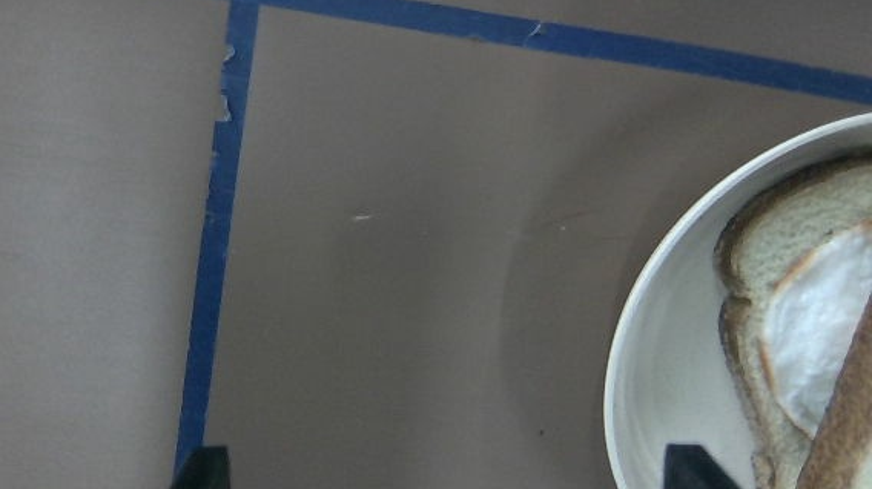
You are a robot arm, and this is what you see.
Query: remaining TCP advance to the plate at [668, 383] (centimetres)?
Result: 11.1 cm.
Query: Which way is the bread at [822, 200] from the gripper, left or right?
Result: Right.
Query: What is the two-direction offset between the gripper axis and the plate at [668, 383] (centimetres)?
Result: Right: 9.7 cm, down: 2.2 cm.
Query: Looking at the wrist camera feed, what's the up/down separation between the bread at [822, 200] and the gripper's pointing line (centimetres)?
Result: Up: 5.1 cm.
